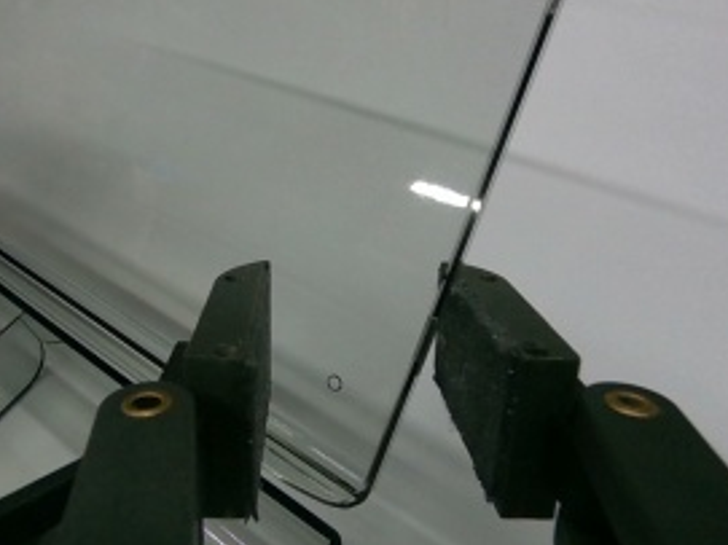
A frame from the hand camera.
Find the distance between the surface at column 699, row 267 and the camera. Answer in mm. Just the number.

187

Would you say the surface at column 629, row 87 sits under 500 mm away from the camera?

yes

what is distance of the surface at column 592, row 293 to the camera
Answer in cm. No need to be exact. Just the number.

18

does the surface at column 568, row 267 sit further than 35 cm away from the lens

no

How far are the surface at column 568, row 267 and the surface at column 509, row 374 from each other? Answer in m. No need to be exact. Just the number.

0.13

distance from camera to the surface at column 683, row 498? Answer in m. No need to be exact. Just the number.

0.06

